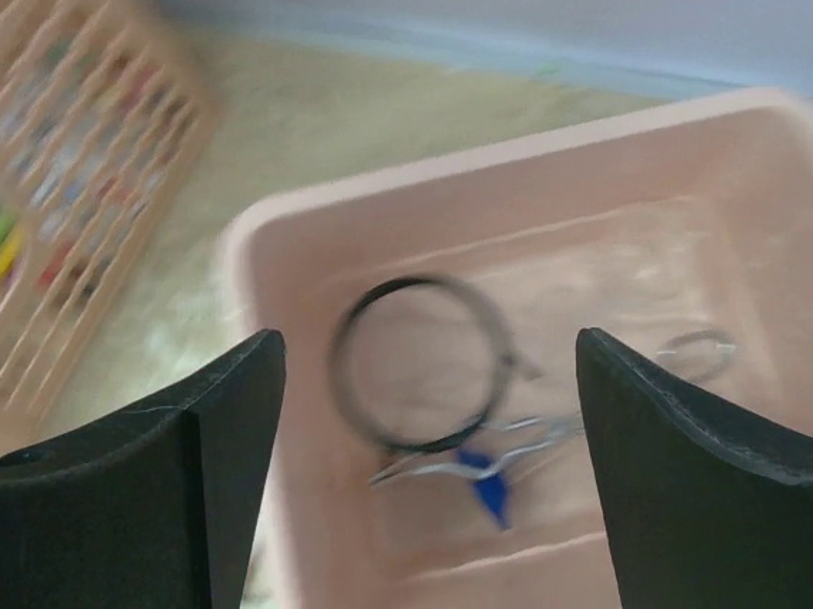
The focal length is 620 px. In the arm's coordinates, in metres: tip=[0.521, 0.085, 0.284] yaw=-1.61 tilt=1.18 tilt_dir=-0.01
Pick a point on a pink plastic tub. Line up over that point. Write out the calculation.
Pink plastic tub: at (645, 223)
Where the gripper would land: (455, 414)
Gap right in the image: about 0.123 m
Gap up in the image: about 0.118 m
Image right, in the arm's axes = (cos(yaw), sin(yaw)) = (cos(-1.61), sin(-1.61)) = (-0.039, -0.999)
Image up, in the arm's axes = (-sin(yaw), cos(yaw)) = (0.999, -0.039)
Move = gap right * image right + gap up * image up = 0.123 * (-0.039, -0.999) + 0.118 * (0.999, -0.039) = (0.113, -0.127) m
Target = tip + move = (0.521, 0.085) + (0.113, -0.127) = (0.634, -0.042) m
Length of the move = sqrt(0.113^2 + (-0.127)^2) = 0.170 m
Lined up before the move (within 0.02 m)? 0.170 >= 0.02, so no
